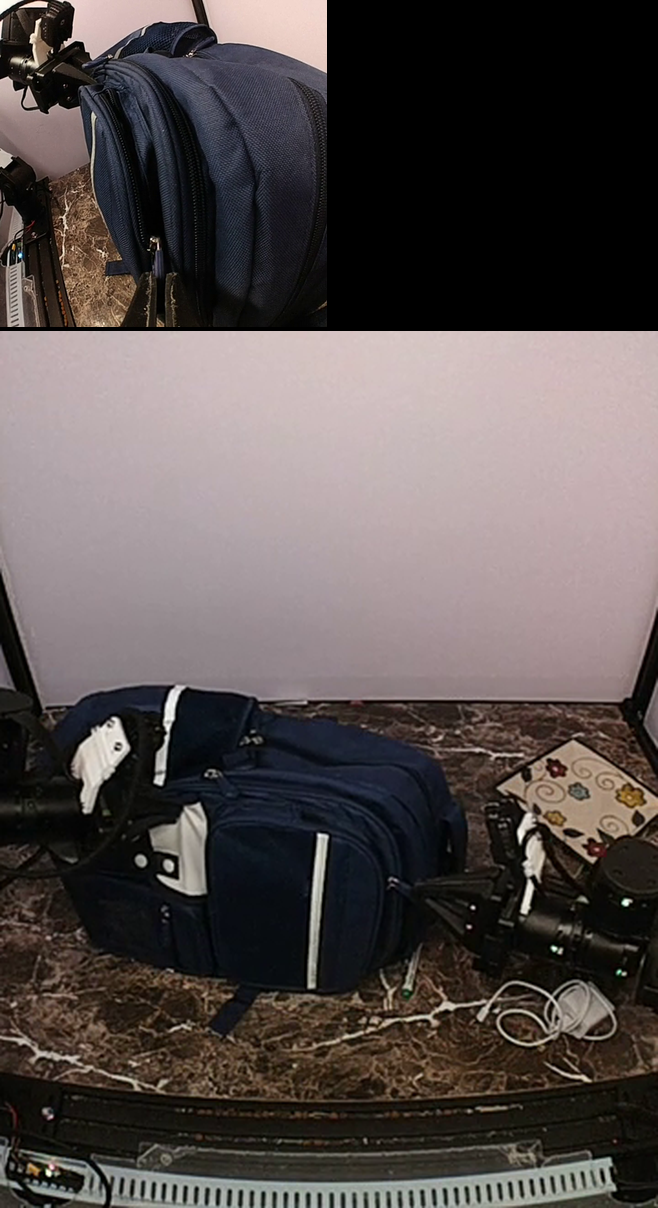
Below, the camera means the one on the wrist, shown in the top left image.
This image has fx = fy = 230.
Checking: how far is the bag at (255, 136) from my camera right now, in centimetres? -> Around 8.8 centimetres.
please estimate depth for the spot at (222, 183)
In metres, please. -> 0.091 metres, roughly.
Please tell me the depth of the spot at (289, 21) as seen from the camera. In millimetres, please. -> I'd say 498 millimetres.
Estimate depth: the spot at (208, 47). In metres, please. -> Looks like 0.223 metres.
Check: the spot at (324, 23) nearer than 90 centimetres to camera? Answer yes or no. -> Yes.
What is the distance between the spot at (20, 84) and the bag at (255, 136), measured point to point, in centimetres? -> It comes to 37.4 centimetres.
